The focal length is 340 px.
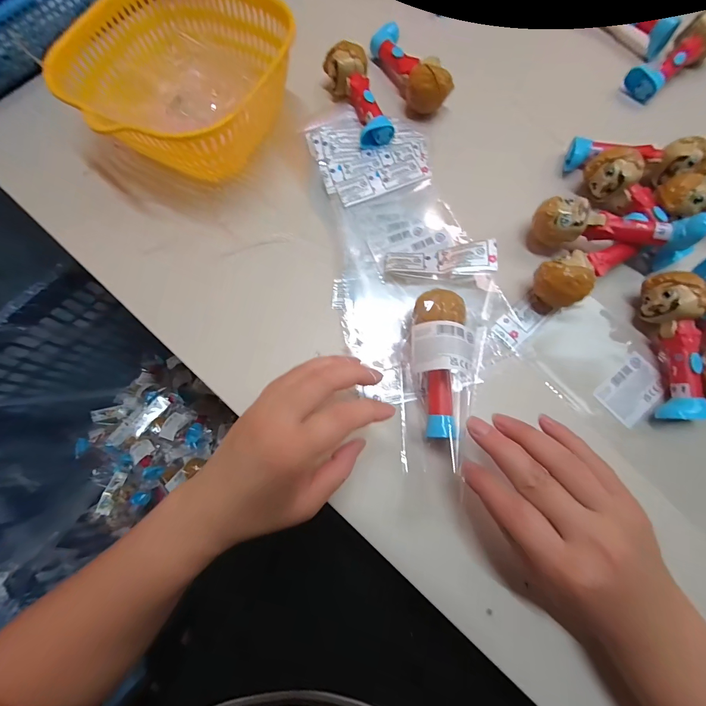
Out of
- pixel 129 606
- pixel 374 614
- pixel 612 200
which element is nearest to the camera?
pixel 129 606

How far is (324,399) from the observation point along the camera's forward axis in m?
0.21

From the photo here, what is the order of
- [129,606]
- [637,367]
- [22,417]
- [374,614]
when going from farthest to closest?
[22,417] → [374,614] → [637,367] → [129,606]

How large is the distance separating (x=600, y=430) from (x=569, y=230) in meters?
0.17

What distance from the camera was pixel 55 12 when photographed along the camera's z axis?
1.284 ft

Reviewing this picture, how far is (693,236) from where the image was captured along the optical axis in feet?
0.89

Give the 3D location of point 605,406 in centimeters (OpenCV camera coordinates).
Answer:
(21.6, 4.6, 28.6)

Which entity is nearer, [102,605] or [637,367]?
[102,605]

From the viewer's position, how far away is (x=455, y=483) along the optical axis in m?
0.27

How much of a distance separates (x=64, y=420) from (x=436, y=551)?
979 millimetres

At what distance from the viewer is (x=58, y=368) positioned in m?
0.84

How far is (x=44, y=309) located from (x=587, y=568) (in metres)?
0.99

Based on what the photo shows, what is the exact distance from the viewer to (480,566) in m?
0.25

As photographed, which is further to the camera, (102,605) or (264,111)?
(264,111)

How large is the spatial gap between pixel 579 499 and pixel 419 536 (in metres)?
0.12

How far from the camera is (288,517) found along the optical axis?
0.21 metres

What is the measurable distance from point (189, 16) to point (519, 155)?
39.6 centimetres

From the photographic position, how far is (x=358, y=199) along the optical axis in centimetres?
34.2

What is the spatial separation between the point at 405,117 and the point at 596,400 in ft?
1.17

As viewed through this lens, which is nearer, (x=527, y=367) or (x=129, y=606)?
(x=129, y=606)

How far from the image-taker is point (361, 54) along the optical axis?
36.5 cm

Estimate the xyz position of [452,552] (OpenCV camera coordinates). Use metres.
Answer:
(0.076, 0.152, 0.257)

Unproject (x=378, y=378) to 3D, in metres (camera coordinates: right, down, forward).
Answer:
(0.018, 0.018, 0.237)
